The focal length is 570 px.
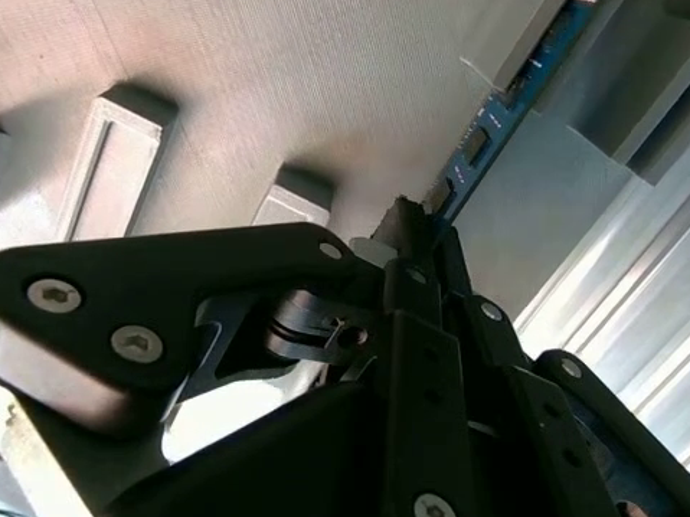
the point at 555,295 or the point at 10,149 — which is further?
the point at 555,295

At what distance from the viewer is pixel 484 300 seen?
0.430 ft

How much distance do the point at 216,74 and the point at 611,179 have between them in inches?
4.47

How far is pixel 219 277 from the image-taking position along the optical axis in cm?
9.7

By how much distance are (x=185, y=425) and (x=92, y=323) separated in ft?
0.507

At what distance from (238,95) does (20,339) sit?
9.7 centimetres

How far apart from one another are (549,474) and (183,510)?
0.049 meters

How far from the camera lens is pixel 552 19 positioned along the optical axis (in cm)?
12.3

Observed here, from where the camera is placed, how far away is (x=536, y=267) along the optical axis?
0.177 m

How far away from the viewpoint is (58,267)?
0.084 meters

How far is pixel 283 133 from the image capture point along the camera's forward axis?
157 mm

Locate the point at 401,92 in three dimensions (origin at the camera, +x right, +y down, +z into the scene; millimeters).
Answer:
(15, -44, 152)

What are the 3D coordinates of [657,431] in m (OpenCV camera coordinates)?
(0.124, 0.069, 0.217)

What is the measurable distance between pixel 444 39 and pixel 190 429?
0.166 meters

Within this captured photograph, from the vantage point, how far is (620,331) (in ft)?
0.637

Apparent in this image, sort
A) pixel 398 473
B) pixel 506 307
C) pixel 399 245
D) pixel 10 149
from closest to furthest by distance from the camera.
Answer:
pixel 398 473
pixel 399 245
pixel 10 149
pixel 506 307

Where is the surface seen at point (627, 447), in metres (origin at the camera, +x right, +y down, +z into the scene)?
(0.052, 0.035, 0.100)

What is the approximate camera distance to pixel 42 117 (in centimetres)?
15.7

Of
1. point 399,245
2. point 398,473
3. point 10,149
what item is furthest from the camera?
point 10,149

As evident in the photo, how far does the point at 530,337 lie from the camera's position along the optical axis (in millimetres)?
196

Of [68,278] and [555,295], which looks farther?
[555,295]

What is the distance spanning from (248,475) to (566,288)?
146mm

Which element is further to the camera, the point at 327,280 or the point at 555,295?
the point at 555,295
